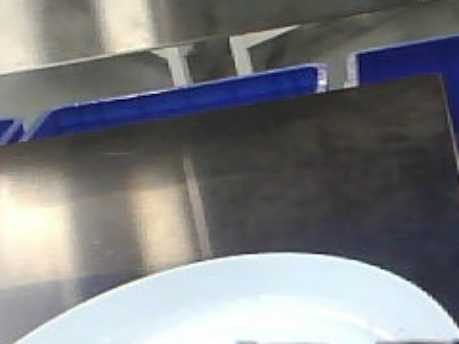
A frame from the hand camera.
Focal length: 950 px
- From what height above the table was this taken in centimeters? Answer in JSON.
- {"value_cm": 21.3}
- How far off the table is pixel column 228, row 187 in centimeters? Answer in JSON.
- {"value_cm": 0.0}
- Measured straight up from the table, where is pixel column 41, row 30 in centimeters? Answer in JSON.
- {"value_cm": 6.8}
